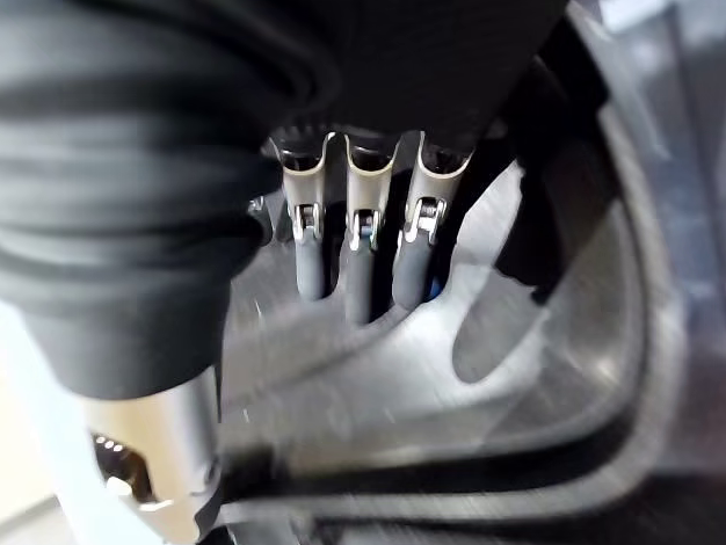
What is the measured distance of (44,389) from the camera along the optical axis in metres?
0.09

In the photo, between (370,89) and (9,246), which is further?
(370,89)

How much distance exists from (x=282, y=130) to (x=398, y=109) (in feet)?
0.15

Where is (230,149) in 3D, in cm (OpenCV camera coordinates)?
(-2.1, -1.9, 5.6)

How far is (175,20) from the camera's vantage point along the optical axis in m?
0.04

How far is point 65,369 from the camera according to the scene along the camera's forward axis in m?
0.06

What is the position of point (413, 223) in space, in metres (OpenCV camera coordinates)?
(0.017, -0.017, 0.128)

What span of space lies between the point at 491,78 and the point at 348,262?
0.10 m

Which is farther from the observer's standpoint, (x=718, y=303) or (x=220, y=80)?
(x=718, y=303)

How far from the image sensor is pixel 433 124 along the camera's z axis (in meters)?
0.09

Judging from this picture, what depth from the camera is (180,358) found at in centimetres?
6.7

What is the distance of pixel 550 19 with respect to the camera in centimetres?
6.7

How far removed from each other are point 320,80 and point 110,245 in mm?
44

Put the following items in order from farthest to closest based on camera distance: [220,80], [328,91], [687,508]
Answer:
1. [687,508]
2. [328,91]
3. [220,80]

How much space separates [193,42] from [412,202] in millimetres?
90

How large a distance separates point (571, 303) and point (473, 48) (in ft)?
0.34

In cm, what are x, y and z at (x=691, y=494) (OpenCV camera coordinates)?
(9.9, 6.7, 11.0)

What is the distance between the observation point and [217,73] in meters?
0.05

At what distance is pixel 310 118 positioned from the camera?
8.3cm

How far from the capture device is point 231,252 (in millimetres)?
64

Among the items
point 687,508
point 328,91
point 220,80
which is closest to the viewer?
point 220,80

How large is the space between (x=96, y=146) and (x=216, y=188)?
0.01 m
